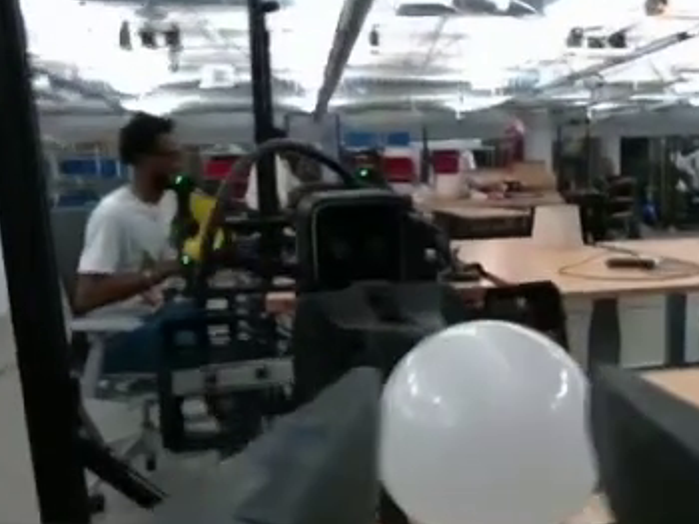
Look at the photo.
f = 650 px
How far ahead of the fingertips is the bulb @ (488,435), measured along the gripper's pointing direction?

about 1.3 inches

